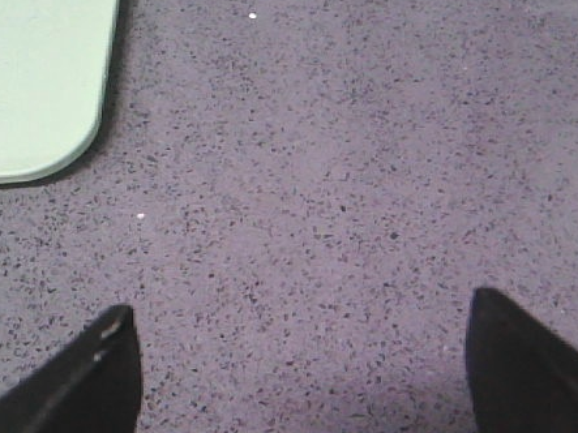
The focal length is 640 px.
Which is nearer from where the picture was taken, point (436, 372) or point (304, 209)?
point (436, 372)

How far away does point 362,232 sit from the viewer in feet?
0.947

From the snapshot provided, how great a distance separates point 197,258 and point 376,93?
127 mm

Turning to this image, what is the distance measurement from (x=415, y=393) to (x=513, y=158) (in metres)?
0.123

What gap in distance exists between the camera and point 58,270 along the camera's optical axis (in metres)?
0.290

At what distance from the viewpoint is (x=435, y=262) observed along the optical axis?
278 millimetres

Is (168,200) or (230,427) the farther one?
(168,200)

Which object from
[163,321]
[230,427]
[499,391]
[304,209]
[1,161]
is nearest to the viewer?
[499,391]

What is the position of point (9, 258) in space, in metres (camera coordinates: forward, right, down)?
(0.295, -0.126, 0.019)

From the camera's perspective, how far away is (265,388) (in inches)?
10.09

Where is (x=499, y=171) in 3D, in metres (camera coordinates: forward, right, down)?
(0.301, 0.099, -0.021)

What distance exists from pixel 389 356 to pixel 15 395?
0.192 meters

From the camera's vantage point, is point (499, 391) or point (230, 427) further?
point (230, 427)

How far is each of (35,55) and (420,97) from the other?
21.6 cm

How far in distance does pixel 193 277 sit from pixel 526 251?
0.473 feet

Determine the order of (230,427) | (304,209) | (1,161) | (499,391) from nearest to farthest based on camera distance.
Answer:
(499,391), (230,427), (304,209), (1,161)

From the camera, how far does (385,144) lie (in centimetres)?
31.4

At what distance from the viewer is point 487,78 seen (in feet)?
1.088

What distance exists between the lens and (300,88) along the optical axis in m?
0.337

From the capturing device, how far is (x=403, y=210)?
0.961ft

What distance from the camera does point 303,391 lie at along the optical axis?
0.254 m

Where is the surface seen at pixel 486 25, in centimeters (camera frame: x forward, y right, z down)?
(35.2, 11.0, -10.7)

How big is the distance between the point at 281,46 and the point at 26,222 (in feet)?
0.531
